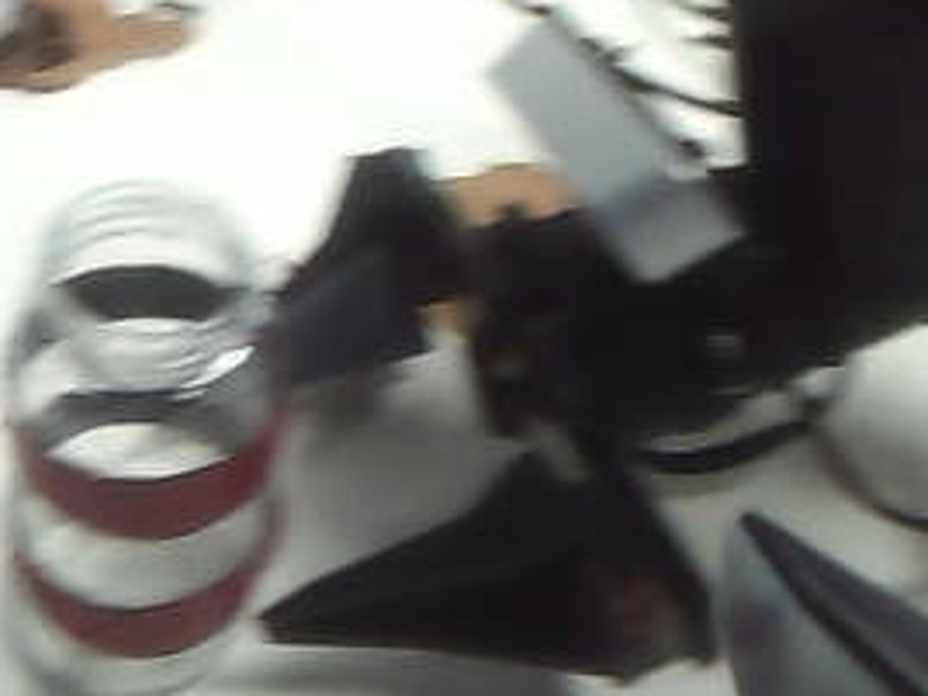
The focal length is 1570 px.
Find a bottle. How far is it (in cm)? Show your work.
Location: (140, 375)
Edge pixels: (13, 444), (280, 436)
Size in the image = √((280 − 13)² + (444 − 436)²) = 267 px
Actual size ≈ 5.7 cm
Distance from the camera = focal length × actual size / size in the image = 1570 × 5.7 / 267 = 33.5 cm
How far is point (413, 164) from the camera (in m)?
0.423
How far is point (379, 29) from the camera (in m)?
0.586
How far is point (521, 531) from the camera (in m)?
0.356
